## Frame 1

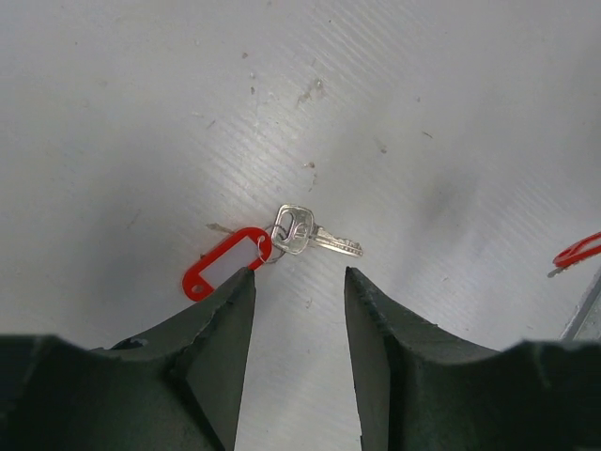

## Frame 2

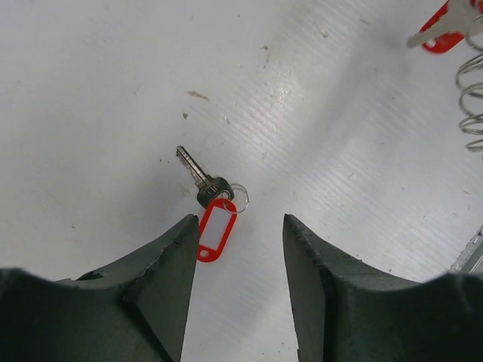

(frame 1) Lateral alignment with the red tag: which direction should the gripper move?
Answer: right
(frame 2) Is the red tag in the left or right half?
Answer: right
